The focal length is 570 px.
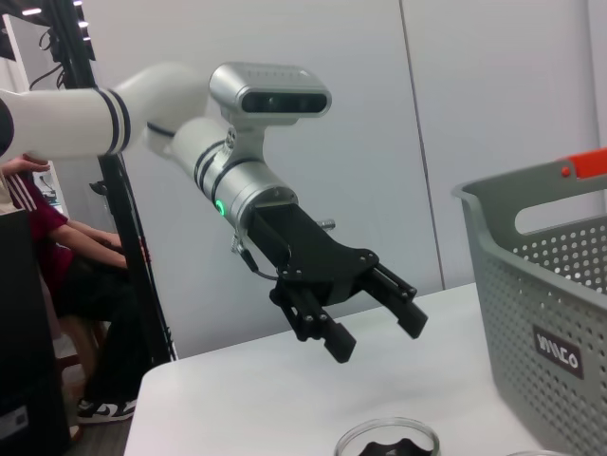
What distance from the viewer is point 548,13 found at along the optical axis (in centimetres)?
76.1

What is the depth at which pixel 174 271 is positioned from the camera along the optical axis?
2.556ft

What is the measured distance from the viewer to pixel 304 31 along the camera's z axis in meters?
0.73

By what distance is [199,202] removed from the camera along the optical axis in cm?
76.1

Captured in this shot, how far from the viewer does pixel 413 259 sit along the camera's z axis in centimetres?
81.3

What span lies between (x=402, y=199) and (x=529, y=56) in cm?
25.0

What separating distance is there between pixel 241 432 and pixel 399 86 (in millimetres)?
472

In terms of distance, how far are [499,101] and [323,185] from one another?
26.2cm

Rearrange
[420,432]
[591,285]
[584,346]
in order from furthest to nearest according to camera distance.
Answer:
[591,285] > [420,432] > [584,346]

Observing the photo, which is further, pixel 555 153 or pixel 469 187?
pixel 555 153

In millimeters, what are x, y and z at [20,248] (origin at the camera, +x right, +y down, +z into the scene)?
(-369, 22, 742)

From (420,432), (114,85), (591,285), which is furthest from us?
(114,85)

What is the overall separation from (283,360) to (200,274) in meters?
0.18

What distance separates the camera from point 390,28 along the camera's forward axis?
0.74 m

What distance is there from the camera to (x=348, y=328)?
2.420ft

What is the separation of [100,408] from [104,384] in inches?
3.39

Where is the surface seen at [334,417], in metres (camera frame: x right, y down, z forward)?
(0.024, 0.175, 0.542)

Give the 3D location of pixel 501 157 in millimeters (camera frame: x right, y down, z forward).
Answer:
(265, -102, 798)

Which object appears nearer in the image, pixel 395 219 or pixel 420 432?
pixel 420 432

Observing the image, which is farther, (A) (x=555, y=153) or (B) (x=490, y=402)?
(A) (x=555, y=153)

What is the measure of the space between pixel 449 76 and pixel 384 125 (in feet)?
0.35

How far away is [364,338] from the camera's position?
69.9cm

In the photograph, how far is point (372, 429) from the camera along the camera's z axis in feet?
1.68
